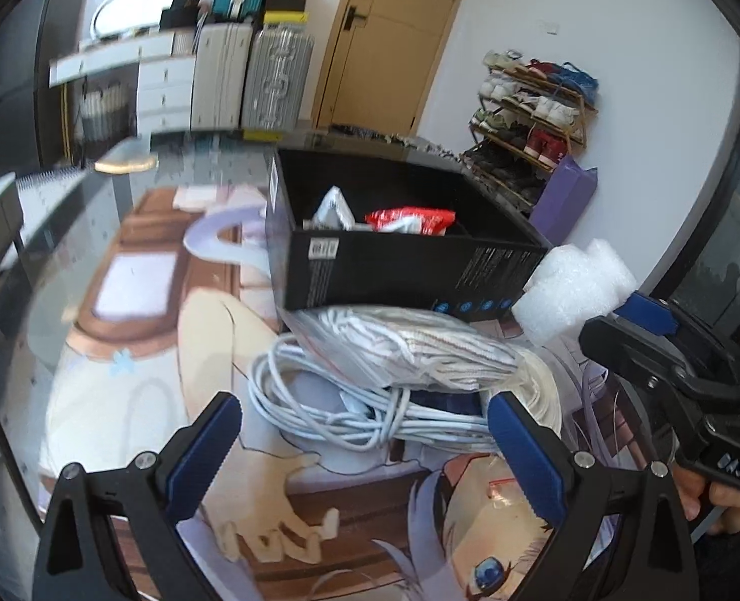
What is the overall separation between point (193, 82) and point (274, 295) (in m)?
1.811

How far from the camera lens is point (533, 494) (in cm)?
6.8

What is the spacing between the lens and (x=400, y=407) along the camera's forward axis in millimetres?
130

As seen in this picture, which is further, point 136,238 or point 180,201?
point 180,201

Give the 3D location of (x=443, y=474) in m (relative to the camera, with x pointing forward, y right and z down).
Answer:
(0.136, 0.038, 0.088)

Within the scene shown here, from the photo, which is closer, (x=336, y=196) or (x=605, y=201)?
(x=336, y=196)

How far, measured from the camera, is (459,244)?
0.527 feet

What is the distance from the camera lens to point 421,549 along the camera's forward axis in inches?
4.13

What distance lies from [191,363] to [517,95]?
1.833 m

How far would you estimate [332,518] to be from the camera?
10.9cm

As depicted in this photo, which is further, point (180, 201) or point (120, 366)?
point (180, 201)

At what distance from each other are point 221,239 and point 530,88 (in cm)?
178.6

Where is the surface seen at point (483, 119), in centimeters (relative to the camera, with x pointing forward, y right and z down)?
(150.1, 66.7, -106.2)

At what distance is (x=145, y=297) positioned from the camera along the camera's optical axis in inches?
6.36

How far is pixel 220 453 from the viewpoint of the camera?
8.5 cm

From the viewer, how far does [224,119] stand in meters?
1.428

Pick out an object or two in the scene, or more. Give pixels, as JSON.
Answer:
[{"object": "bagged rope", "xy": [418, 347]}, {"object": "loose white cable", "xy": [337, 414]}]

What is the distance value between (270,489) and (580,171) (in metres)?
1.556
